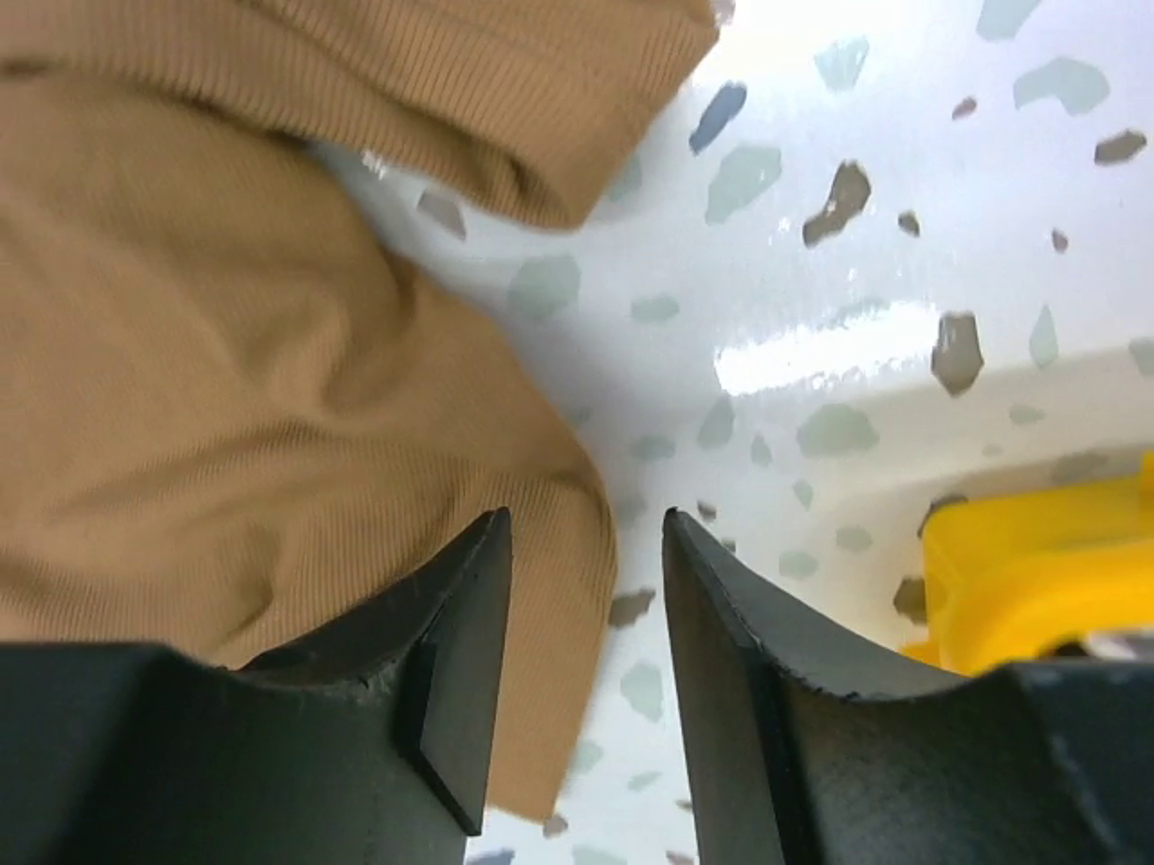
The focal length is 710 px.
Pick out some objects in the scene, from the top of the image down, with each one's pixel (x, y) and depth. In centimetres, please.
brown cloth: [233, 417], 18.0 cm
yellow plastic object: [1012, 577], 13.2 cm

